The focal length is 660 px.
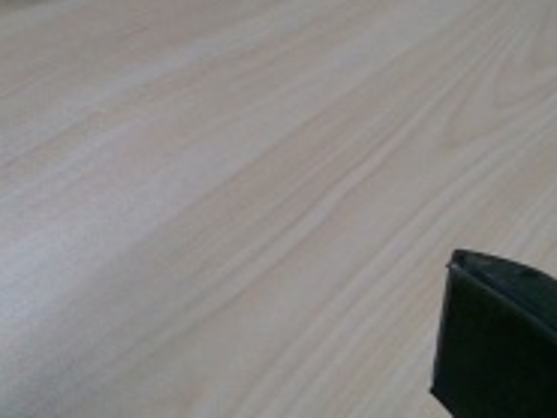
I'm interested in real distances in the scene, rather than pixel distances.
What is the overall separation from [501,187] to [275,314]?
0.11 m

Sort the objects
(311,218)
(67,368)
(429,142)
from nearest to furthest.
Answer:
(67,368) → (311,218) → (429,142)

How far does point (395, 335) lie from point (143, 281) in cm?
7.4

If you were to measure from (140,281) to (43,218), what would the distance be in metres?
0.03

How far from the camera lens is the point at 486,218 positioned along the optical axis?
23.7cm

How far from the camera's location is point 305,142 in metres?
0.22

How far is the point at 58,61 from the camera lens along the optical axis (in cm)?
18.8

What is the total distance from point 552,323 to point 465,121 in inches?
7.44

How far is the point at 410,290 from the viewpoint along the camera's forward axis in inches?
8.00

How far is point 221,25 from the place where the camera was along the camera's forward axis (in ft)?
0.75

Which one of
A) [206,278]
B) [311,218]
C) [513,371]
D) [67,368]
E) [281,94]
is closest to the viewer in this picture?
[513,371]

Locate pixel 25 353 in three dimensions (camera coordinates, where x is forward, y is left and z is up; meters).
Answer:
(0.138, 0.056, -0.032)

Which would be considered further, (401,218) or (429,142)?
(429,142)

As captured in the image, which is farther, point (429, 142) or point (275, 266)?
point (429, 142)

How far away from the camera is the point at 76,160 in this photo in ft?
0.56

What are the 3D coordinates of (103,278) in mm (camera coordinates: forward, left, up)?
(157, 43, -17)

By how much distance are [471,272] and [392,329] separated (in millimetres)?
101

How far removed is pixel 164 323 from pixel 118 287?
0.01 m

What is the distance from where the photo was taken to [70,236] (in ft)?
0.52

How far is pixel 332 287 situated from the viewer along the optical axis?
190 millimetres

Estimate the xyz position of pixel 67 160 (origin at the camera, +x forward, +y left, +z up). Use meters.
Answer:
(0.170, 0.057, 0.013)

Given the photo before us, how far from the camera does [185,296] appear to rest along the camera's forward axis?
16.5 cm
